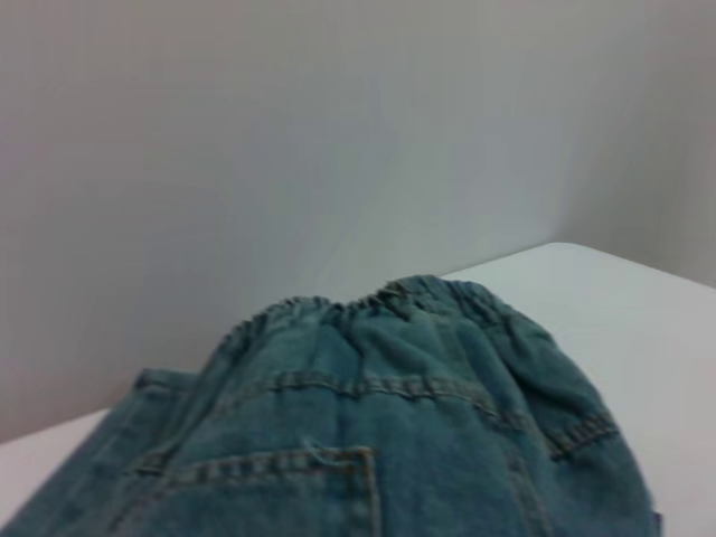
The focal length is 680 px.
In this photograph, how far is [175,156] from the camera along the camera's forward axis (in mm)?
354

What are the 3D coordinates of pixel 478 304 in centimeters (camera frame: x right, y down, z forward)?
(6.0, 1.6, 31.8)

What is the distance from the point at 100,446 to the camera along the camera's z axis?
309mm

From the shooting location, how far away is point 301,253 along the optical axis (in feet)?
1.458

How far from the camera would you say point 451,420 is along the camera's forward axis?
8.86 inches

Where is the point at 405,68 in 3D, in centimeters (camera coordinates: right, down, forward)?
(3.7, -13.7, 46.2)

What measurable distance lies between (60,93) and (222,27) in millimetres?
91

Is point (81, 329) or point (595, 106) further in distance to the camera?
point (595, 106)

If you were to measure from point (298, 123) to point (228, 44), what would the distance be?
0.067 m

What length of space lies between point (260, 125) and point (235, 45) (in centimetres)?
4.7

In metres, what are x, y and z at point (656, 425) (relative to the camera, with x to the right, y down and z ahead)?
(0.171, 0.087, 0.385)

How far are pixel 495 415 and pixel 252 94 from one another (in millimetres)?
229

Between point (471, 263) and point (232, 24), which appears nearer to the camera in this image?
point (232, 24)

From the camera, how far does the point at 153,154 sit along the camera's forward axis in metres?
0.345

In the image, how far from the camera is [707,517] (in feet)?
1.031

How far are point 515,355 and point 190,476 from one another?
150 millimetres

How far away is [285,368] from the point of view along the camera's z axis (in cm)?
24.5

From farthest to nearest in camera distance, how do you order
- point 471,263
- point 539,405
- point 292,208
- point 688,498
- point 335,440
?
point 471,263
point 292,208
point 688,498
point 539,405
point 335,440

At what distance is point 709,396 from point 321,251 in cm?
26.0

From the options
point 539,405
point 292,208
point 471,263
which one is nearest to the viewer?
point 539,405

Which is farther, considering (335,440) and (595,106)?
(595,106)

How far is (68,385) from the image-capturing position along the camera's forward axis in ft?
1.148

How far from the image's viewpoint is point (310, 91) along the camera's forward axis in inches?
16.04
